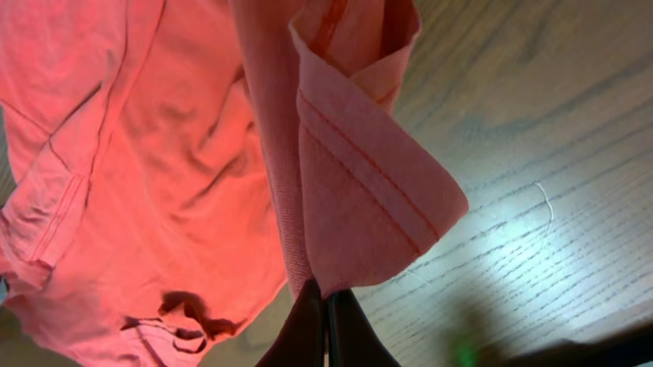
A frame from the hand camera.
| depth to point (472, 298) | 0.261 m |
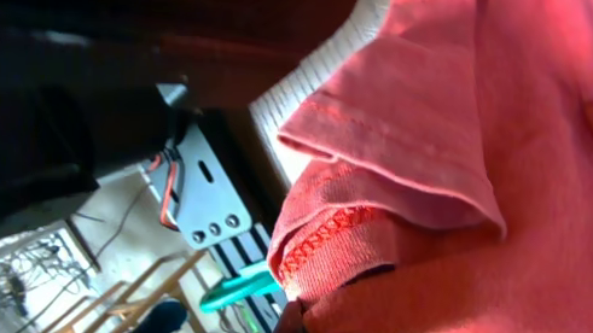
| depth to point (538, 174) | 0.157 m |
